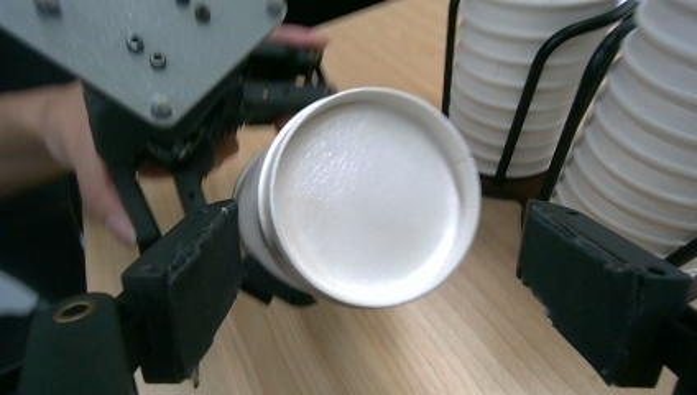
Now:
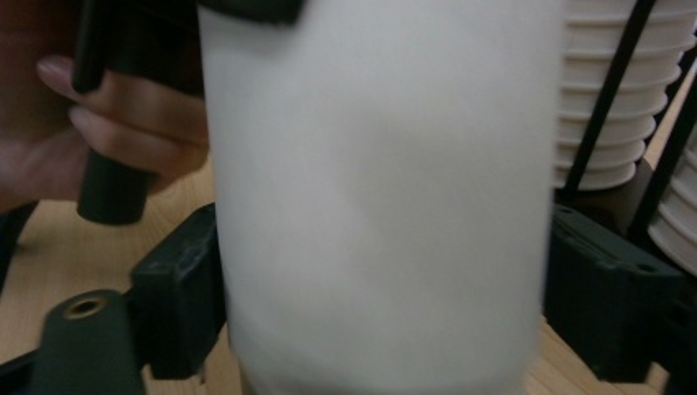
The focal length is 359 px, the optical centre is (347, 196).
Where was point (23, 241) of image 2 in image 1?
[85, 206]
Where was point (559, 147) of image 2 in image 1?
[491, 146]
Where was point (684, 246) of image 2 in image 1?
hidden
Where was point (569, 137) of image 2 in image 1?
[497, 140]
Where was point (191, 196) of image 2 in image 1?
hidden
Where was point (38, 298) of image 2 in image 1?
[109, 253]
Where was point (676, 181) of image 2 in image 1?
[558, 186]
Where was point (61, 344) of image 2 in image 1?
on the gripper
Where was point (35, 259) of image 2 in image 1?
[98, 221]
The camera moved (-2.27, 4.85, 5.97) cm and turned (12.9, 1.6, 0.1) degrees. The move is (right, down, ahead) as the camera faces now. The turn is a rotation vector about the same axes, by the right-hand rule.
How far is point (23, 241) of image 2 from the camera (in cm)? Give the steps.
In image 1: (85, 206)
Lens distortion: small
Corrected for the turn = (85, 206) rotated by (-12.9, -1.6, -0.1) degrees = (60, 290)
Shift in y = 290 - 241 = 49 px
Pixels from centre = 290 - 196 = 94 px
Depth = (focal length · move down - pixels from centre · move ahead) / shift = (359 · 4.85 - 94 · 5.97) / 49 = (1741.15 - 561.18) / 49 = 1179.97 / 49 = 24.1 cm
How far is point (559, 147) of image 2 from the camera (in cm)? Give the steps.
In image 1: (491, 146)
Lens distortion: small
Corrected for the turn = (491, 146) rotated by (-12.9, -1.6, -0.1) degrees = (479, 227)
Shift in x = 479 - 559 = -80 px
Pixels from centre = 479 - 347 = 132 px
Depth = (focal length · move right - pixels from centre · move ahead) / shift = (359 · (-2.27) - 132 · 5.97) / (-80) = (-814.93 - 788.04) / (-80) = -1602.97 / (-80) = 20.0 cm
